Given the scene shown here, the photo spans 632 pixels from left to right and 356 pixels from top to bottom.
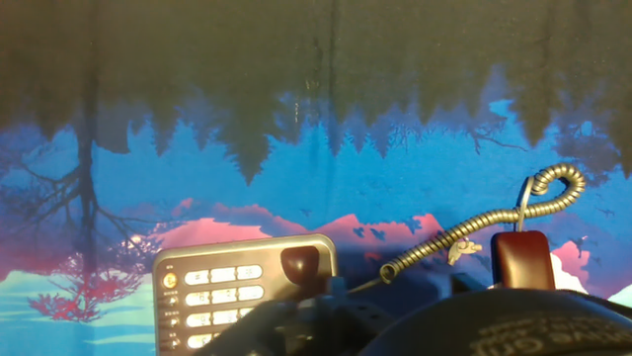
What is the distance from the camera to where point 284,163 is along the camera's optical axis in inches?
17.12

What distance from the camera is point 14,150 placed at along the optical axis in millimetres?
431

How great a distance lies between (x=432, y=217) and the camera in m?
0.44

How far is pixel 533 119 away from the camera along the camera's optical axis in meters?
0.44

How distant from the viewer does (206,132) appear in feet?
1.42

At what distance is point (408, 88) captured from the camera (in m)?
0.44

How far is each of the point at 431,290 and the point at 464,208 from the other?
8.8 centimetres

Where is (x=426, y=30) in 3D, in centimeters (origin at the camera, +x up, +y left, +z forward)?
(14.5, -10.1, 43.5)

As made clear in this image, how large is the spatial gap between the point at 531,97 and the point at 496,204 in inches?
4.32

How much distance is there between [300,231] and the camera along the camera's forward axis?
1.435ft

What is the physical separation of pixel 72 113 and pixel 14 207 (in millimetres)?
107

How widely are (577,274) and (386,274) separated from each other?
0.19 metres

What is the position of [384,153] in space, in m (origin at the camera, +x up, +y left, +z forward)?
(0.026, -0.061, 0.438)

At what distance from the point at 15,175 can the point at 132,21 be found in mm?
187

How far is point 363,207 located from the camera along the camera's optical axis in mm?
439

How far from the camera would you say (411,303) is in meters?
0.44

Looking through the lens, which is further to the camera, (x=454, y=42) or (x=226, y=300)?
(x=454, y=42)

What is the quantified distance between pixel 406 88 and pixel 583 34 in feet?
0.59

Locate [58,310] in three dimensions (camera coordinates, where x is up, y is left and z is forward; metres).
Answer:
(-0.126, 0.256, 0.435)

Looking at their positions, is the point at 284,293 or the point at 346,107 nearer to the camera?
the point at 284,293
